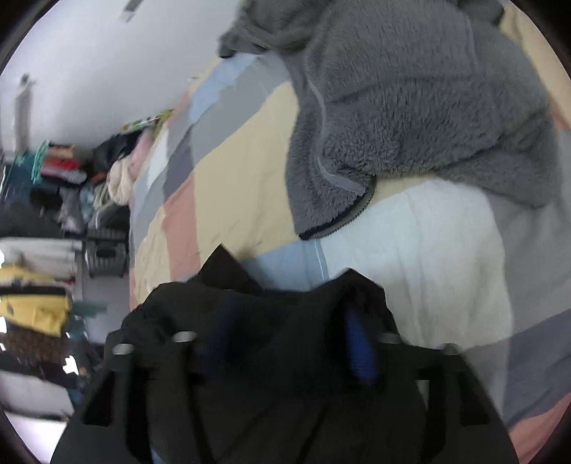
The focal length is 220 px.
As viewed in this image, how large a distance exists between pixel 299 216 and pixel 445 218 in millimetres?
158

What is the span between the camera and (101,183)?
1416 mm

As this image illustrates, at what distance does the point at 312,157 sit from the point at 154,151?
795mm

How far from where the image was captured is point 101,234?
1398mm

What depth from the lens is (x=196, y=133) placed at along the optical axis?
0.485m

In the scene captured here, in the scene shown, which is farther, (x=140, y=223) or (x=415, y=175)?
(x=140, y=223)

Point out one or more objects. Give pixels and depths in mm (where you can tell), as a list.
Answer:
- grey fleece jacket [410,107]: 118 mm
- cluttered clothes rack [39,221]

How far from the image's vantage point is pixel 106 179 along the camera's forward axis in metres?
1.391

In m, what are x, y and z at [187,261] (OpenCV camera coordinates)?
(-0.211, 0.052, 0.452)

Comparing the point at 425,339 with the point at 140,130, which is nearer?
the point at 425,339

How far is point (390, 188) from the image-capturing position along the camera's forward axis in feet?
0.613

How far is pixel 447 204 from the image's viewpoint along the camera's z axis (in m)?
0.150

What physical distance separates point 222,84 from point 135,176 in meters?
1.417

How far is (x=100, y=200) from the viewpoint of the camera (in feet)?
4.634

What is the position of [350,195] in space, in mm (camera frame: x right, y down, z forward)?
(65, -41, 201)

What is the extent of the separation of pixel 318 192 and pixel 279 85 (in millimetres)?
220

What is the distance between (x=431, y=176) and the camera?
15.9 cm

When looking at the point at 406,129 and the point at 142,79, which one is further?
the point at 142,79
